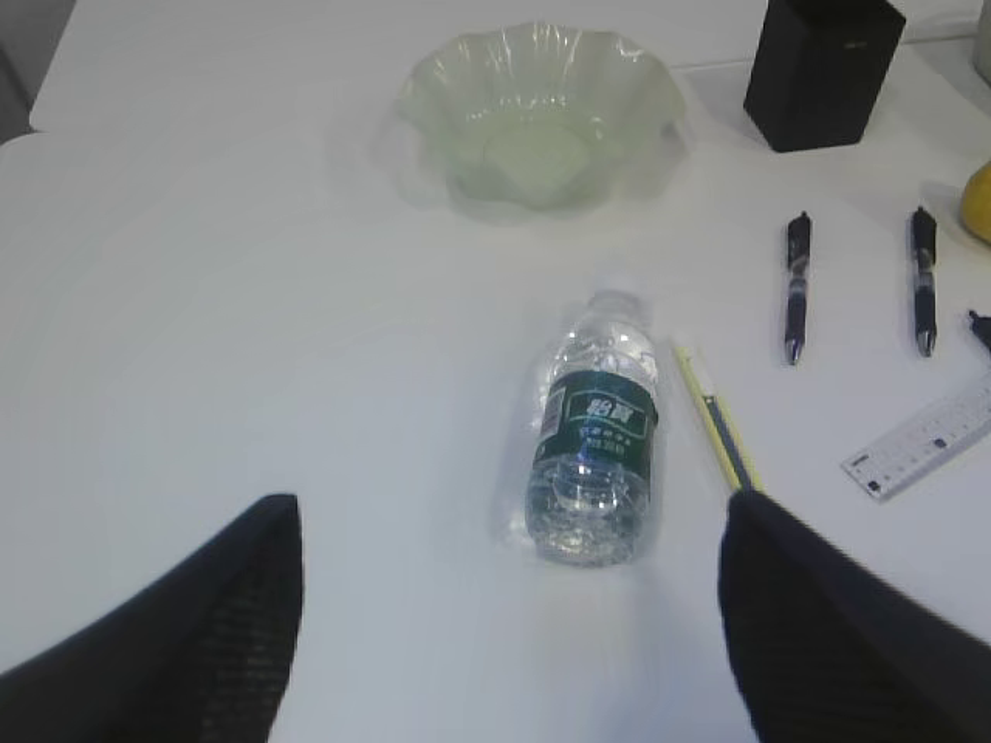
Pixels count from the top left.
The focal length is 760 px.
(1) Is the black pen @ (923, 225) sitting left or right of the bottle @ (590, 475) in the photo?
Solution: right
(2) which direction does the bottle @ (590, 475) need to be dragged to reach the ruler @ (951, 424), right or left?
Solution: right
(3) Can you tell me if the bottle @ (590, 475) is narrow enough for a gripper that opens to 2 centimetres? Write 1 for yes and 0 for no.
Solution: 0
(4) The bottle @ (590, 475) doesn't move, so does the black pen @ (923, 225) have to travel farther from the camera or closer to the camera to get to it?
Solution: closer
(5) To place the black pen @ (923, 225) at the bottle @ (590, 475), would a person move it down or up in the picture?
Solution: down
